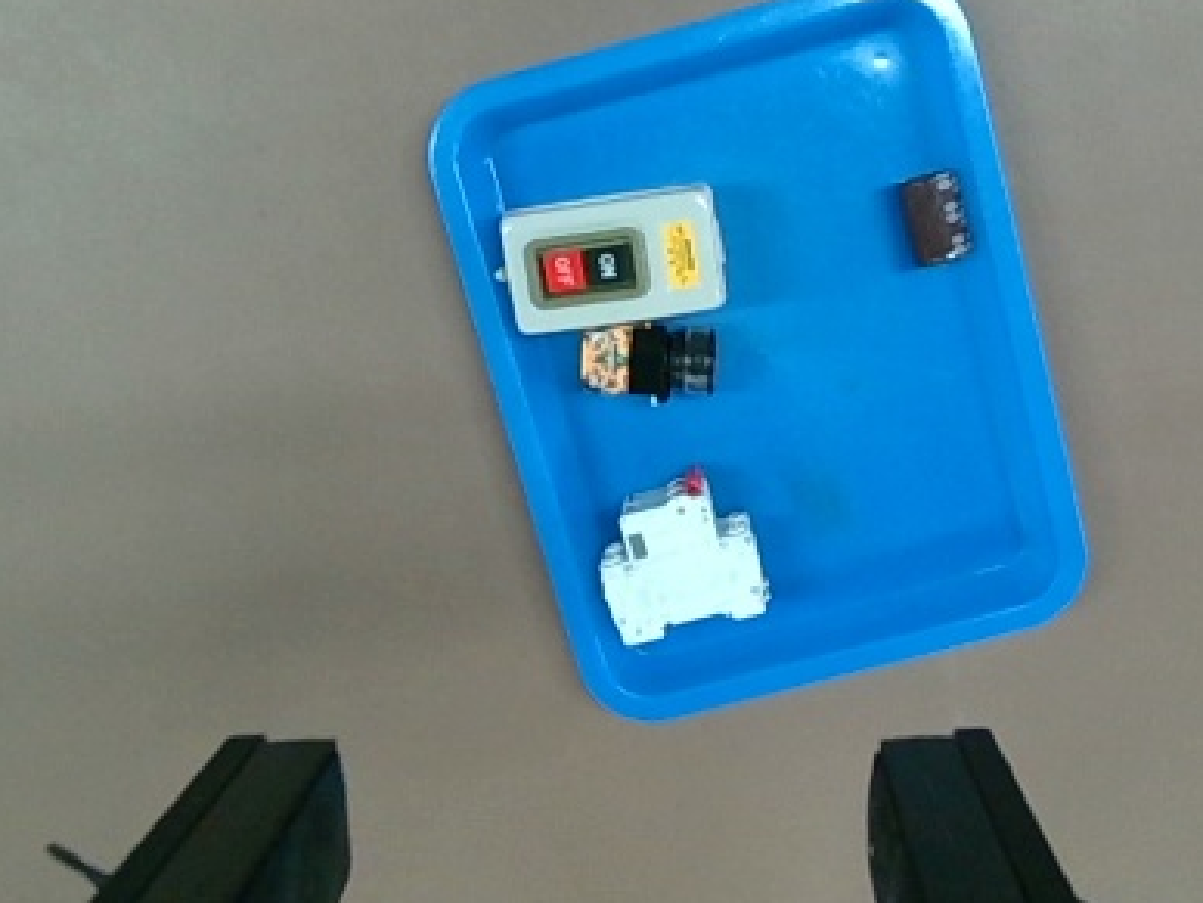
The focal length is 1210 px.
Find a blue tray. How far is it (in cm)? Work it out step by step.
Location: (878, 423)
Edges: (681, 28), (846, 671)
Apparent size = √((846 − 681)² + (671 − 28)²) = 664 px
Actual size ≈ 33.1 cm
Depth = focal length × actual size / apparent size = 1210 × 33.1 / 664 = 60.3 cm
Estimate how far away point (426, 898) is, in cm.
67.1
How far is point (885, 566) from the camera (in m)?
0.635
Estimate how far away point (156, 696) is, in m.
0.653
